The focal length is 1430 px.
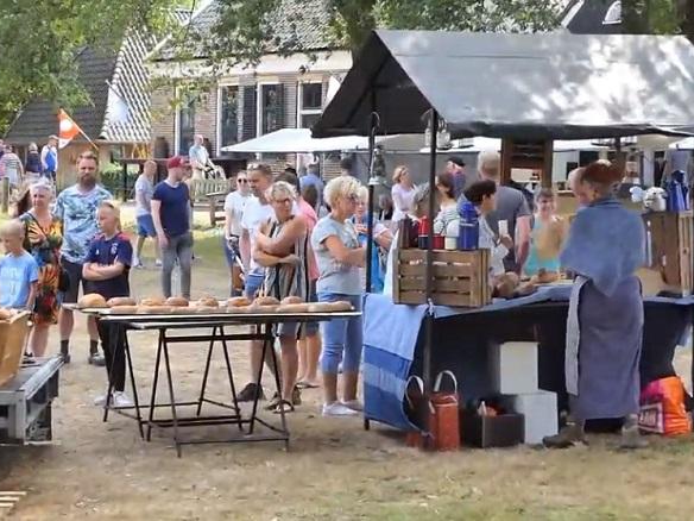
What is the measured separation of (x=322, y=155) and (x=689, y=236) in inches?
741

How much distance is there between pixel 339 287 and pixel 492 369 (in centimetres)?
117

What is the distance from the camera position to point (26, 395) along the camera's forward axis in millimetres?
7544

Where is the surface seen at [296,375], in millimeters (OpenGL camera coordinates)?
(-358, -813, -10097)

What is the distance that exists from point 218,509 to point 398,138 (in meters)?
11.3

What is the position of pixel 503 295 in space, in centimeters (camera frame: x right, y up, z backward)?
(97, -22, -891)

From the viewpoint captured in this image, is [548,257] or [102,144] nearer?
[548,257]

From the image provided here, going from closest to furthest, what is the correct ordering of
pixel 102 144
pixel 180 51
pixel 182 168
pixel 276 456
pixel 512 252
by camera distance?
pixel 276 456 < pixel 512 252 < pixel 182 168 < pixel 180 51 < pixel 102 144

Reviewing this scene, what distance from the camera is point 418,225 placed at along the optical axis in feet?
29.7

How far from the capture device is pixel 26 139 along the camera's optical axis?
48.7m

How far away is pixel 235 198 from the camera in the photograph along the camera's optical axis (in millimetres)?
15067

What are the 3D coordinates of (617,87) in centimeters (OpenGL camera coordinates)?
(169, 108, -897)

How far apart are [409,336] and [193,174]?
78.6ft

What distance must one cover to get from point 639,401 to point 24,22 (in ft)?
59.6

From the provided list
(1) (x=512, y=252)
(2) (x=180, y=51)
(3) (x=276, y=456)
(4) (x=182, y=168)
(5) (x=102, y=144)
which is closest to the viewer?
(3) (x=276, y=456)

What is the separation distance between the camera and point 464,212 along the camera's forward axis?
28.9 feet

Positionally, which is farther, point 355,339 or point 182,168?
point 182,168

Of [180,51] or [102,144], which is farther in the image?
[102,144]

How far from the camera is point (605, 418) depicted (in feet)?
29.3

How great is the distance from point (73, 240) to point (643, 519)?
627 cm

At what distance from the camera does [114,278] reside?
1132 cm

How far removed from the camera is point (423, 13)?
61.4 feet

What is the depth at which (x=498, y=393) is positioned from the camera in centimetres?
912
